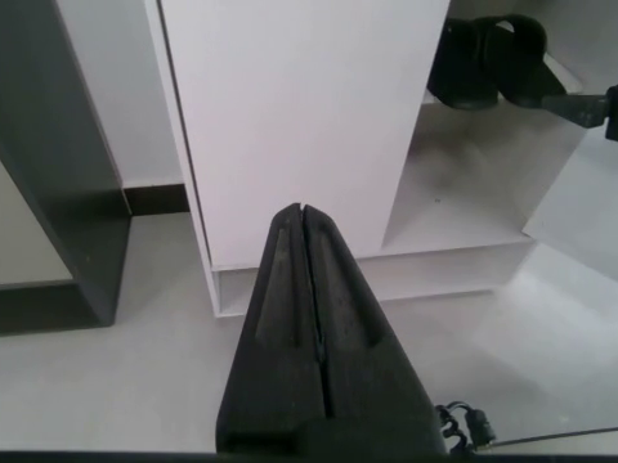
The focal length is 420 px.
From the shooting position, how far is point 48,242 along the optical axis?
44.4 cm

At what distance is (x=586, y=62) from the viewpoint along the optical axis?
0.464 m

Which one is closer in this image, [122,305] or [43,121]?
[43,121]

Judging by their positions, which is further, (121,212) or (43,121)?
(121,212)

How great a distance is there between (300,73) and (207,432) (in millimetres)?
433

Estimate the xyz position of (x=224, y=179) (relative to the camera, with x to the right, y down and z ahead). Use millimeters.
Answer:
(-86, -53, 421)

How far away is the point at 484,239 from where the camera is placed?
1.864ft

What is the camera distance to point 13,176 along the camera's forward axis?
37.5 centimetres

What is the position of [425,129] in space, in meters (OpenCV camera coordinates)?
(0.188, -0.166, 0.703)

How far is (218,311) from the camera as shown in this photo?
59.4cm

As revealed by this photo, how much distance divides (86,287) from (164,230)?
0.754ft

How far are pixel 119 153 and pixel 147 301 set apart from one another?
24.5 cm

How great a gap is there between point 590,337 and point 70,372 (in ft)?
2.421

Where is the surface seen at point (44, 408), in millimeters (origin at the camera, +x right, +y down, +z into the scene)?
(-347, 233, 513)

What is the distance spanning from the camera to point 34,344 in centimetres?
56.7

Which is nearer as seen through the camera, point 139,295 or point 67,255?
point 67,255

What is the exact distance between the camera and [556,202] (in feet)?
1.700

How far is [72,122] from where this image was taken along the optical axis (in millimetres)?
510

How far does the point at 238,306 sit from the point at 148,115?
321mm

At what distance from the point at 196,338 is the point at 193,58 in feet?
1.325

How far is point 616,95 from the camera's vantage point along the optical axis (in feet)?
1.215
